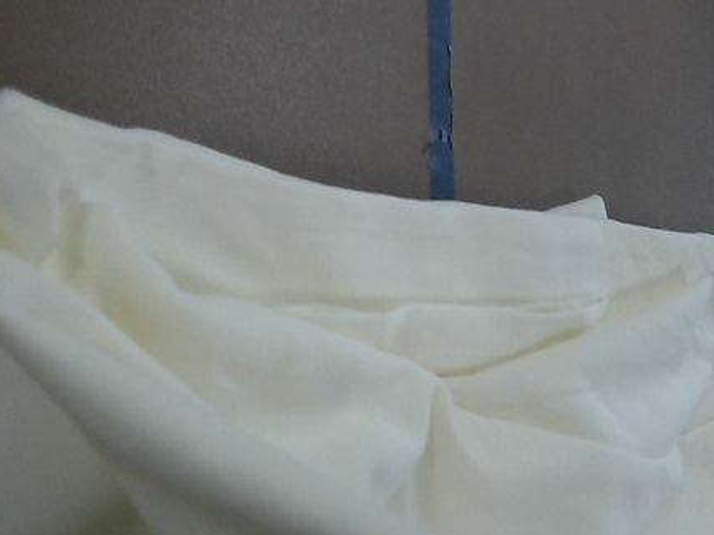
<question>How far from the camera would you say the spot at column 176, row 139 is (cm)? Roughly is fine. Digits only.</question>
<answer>19</answer>
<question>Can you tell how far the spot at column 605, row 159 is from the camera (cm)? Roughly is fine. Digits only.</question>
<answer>29</answer>
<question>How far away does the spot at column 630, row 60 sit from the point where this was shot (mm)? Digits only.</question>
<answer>316</answer>
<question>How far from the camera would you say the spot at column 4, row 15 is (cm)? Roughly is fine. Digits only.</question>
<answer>18</answer>
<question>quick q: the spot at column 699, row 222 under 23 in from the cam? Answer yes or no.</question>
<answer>Yes</answer>
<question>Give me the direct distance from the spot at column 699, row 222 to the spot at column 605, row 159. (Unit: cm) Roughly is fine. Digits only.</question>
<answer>6</answer>
